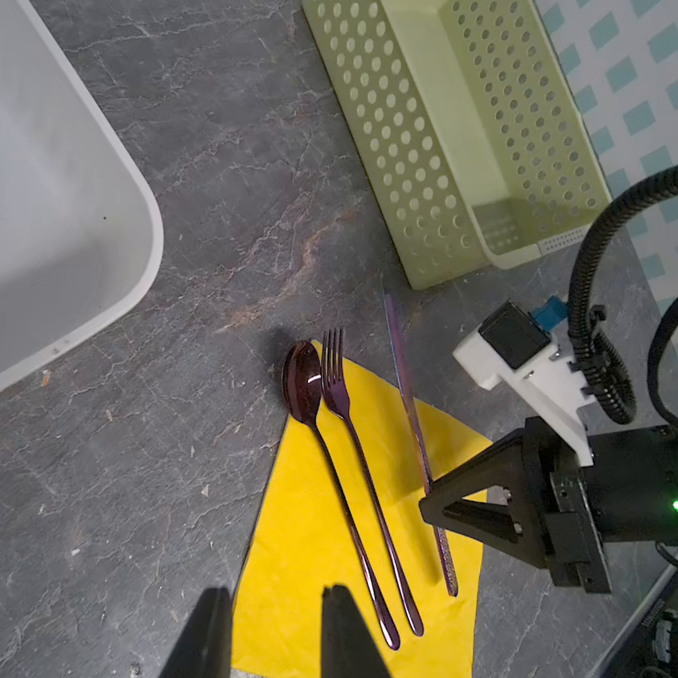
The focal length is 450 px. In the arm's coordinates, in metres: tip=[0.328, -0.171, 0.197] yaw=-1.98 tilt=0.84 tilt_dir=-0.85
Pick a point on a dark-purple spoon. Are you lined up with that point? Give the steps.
Dark-purple spoon: pixel (302, 385)
Going straight down, the gripper lands at: (126, 540)
Gap right in the picture ≈ 0.105 m
Gap up in the picture ≈ 0.089 m
Picture right, in the arm's axes = (cos(yaw), sin(yaw)) = (cos(-1.98), sin(-1.98)) = (-0.398, -0.917)
Picture up, in the arm's axes = (-sin(yaw), cos(yaw)) = (0.917, -0.398)
Move = gap right × picture right + gap up × picture up = 0.105 × (-0.398, -0.917) + 0.089 × (0.917, -0.398) = (0.040, -0.132) m
New position = tip + move = (0.328, -0.171) + (0.040, -0.132) = (0.368, -0.303) m
Distance to move = √(0.040² + (-0.132)²) = 0.138 m
Lined up (within 0.02 m)? 0.138 ≥ 0.02, so no
